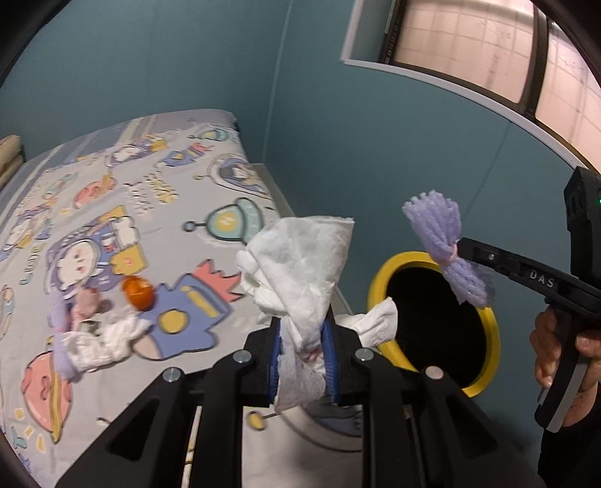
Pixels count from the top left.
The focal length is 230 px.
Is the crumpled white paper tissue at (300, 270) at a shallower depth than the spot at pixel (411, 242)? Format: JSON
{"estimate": true}
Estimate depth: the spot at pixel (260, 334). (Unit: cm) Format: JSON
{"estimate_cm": 9.3}
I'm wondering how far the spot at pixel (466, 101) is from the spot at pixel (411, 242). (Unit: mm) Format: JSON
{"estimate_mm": 407}
